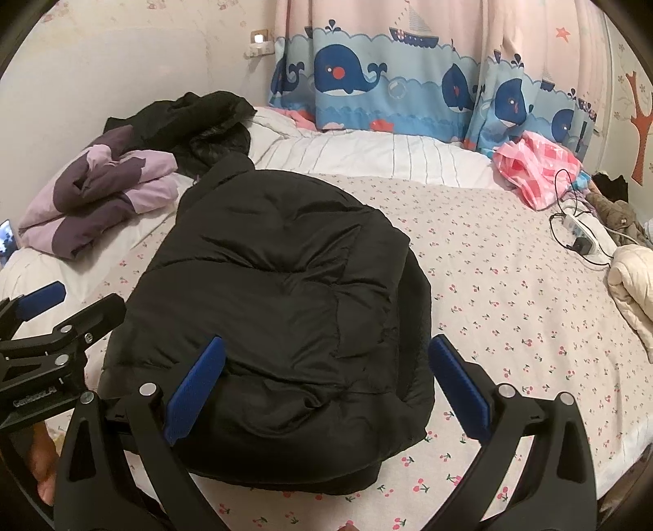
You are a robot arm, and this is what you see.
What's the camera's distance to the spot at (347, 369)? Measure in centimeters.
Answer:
It's 15.0 centimeters away.
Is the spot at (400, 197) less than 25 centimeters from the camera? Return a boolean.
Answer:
False
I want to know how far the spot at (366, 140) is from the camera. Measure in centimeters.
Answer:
I'd say 82.9 centimeters.
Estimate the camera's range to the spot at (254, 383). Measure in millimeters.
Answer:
Maybe 126 millimeters.
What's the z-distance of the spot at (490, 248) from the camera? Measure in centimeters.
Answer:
About 41.5 centimeters from the camera.
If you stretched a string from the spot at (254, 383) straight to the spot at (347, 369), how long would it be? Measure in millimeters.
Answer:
Close to 58 millimeters.
